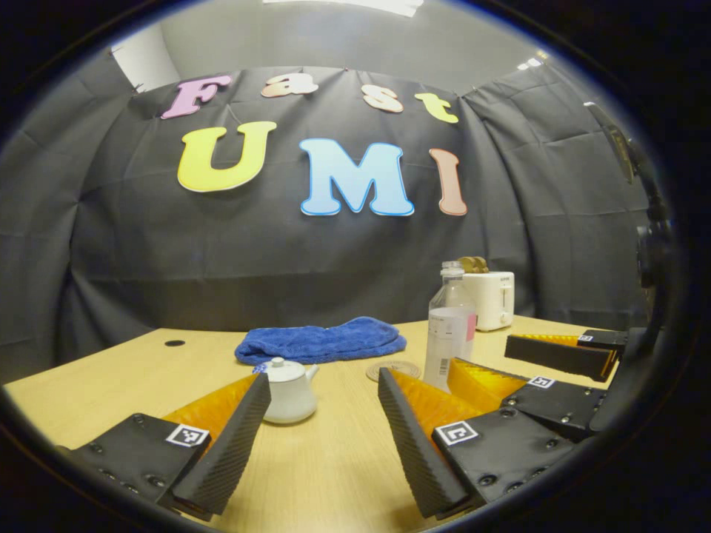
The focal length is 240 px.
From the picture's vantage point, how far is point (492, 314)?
0.528 meters

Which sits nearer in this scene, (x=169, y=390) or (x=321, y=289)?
(x=169, y=390)

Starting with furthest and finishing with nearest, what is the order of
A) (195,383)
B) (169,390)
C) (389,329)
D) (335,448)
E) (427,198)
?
(427,198) > (389,329) > (195,383) > (169,390) > (335,448)

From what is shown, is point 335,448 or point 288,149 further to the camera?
point 288,149

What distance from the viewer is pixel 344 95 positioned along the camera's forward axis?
0.763 metres

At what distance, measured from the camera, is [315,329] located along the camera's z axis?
1.849 feet

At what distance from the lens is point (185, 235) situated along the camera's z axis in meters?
0.588

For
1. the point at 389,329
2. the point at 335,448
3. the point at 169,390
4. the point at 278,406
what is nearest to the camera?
the point at 335,448

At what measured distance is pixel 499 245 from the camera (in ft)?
2.715

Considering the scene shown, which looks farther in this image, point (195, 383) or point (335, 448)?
point (195, 383)

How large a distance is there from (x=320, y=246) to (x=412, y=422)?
655mm

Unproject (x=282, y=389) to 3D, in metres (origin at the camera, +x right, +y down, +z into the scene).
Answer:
(-0.075, 0.151, 0.215)

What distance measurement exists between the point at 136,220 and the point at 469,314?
90.4 centimetres

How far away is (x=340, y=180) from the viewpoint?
0.727 metres

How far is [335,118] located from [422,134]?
36.2cm

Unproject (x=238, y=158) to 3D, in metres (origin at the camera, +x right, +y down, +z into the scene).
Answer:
(-0.377, -0.418, 0.647)

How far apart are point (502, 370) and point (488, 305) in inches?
9.77

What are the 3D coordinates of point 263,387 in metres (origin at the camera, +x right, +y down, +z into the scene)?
(-0.053, 0.084, 0.118)

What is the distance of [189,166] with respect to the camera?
0.583m

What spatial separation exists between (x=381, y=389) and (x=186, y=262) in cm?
70.8

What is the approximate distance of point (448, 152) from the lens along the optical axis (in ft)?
2.738

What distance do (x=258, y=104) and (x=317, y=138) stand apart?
1.100ft

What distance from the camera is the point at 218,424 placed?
0.065m
